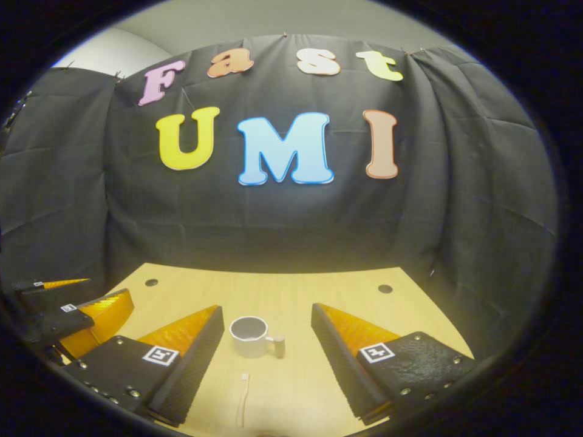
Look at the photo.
<question>What's the camera's distance to pixel (x=183, y=181)?</question>
<answer>0.646 metres</answer>
<question>What's the distance to pixel (x=183, y=84) from the camera position?</question>
<answer>0.521 metres</answer>
<question>What's the camera depth reading for pixel (x=197, y=198)?</question>
<answer>0.670 metres</answer>
<question>Is pixel (x=331, y=135) or is pixel (x=292, y=235) the farther one from the camera?</question>
<answer>pixel (x=292, y=235)</answer>
<question>I want to know how far pixel (x=334, y=92) is from the camera.</question>
<answer>0.574 metres</answer>
<question>What is the Euclidean distance between pixel (x=331, y=135) and pixel (x=197, y=198)?</question>
<answer>0.556 metres</answer>
<question>Compute the norm of the vector from pixel (x=292, y=235) to pixel (x=183, y=84).</question>
<answer>0.853 metres</answer>
<question>I want to know how far pixel (x=180, y=158) is from the camera.</question>
<answer>0.622 metres</answer>
